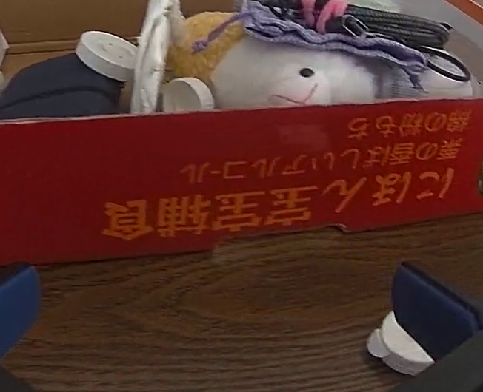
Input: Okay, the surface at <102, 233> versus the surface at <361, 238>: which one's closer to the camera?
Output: The surface at <102, 233>, I think.
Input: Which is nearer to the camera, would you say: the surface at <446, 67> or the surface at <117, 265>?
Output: That's the surface at <117, 265>.
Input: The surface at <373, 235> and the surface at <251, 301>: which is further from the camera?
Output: Probably the surface at <373, 235>.
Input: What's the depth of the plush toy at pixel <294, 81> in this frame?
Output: Maybe 0.239 m.
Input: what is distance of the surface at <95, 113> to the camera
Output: Maybe 0.239 m.
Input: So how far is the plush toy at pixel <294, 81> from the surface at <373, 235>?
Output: The distance is about 0.078 m.
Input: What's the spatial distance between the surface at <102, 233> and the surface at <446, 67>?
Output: roughly 0.208 m
